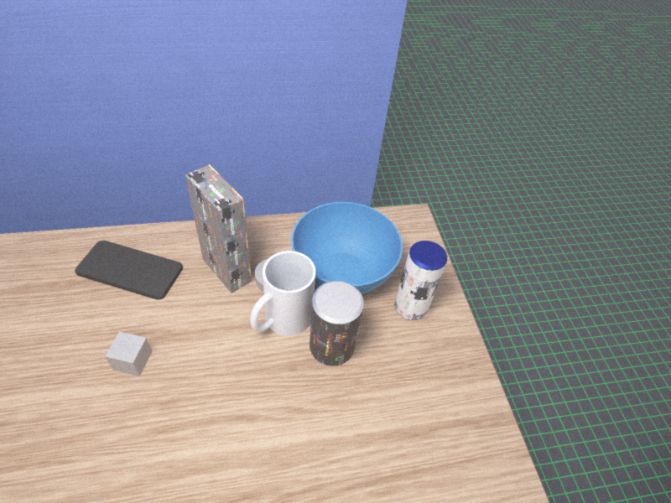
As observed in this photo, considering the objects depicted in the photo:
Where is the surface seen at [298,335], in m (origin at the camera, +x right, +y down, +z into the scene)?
(-0.055, 0.125, 0.724)

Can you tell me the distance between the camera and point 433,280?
675 mm

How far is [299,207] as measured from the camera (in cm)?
137.2

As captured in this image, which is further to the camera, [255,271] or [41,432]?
[255,271]

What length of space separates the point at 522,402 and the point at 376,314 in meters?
0.88

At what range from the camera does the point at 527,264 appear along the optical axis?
1751 millimetres

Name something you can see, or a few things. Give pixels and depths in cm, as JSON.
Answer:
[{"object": "phone", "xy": [129, 269], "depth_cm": 76.9}, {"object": "box", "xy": [221, 226], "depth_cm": 64.6}, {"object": "can", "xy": [420, 279], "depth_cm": 67.4}]

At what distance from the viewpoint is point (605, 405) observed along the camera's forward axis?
142.3 cm

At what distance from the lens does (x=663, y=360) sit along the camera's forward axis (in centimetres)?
153.4

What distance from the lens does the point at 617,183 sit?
208.5 centimetres

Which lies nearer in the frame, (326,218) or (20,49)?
(326,218)

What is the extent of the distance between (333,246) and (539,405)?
94.1 cm

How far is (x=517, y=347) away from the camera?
152.7cm

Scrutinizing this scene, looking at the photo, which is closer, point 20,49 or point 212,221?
point 212,221

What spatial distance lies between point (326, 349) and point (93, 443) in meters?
0.31

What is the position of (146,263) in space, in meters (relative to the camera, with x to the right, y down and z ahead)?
(-0.301, 0.019, 0.779)

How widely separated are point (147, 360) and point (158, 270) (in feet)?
0.51

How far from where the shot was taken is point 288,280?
2.400ft
